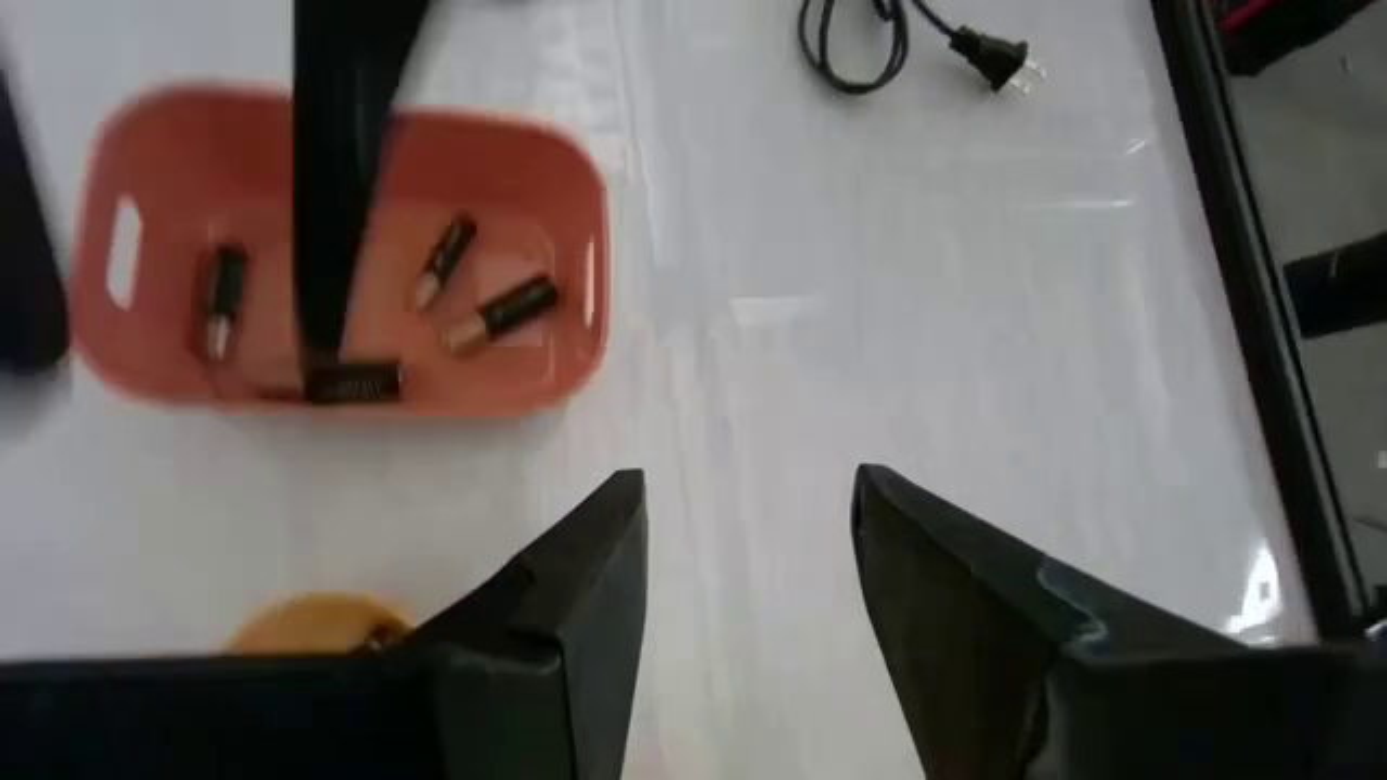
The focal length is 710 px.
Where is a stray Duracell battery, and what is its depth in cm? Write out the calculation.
Position in the image: (228, 274)
Opposite edges: (216, 361), (233, 245)
Apparent span = sqrt((233 - 216)**2 + (361 - 245)**2) = 117 px
Real span ~ 4.3 cm
Depth = focal length * real span / apparent span = 710 * 4.3 / 117 = 26.1 cm
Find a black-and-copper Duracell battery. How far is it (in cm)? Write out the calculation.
Position in the image: (532, 295)
Opposite edges: (444, 346), (554, 286)
Apparent span = sqrt((554 - 444)**2 + (346 - 286)**2) = 125 px
Real span ~ 4.8 cm
Depth = focal length * real span / apparent span = 710 * 4.8 / 125 = 27.3 cm
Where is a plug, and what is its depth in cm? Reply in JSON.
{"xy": [993, 55], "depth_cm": 36.3}
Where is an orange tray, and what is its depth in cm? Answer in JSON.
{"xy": [189, 174], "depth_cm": 23.8}
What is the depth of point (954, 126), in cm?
37.0
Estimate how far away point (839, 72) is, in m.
0.356
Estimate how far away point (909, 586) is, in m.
0.086
